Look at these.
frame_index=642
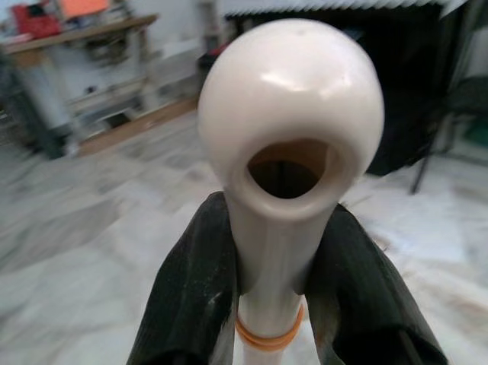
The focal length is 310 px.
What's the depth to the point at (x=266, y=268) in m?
around 0.070 meters
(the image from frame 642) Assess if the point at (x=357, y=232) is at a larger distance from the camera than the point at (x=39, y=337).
no
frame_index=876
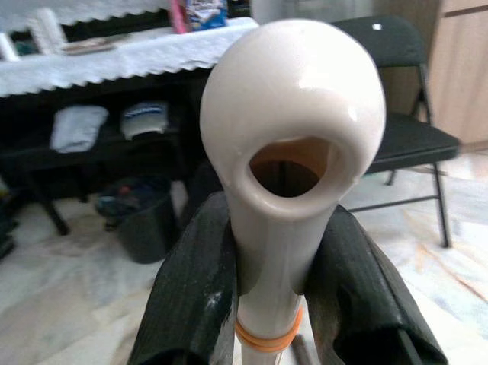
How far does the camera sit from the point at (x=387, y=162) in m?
around 0.875 meters
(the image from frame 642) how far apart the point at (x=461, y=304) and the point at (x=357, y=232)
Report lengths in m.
around 1.043 meters
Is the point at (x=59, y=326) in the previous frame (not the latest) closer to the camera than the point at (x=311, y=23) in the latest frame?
no
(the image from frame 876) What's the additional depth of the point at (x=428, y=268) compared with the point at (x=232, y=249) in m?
around 0.942 meters
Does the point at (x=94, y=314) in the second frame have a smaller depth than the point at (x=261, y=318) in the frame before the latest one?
no
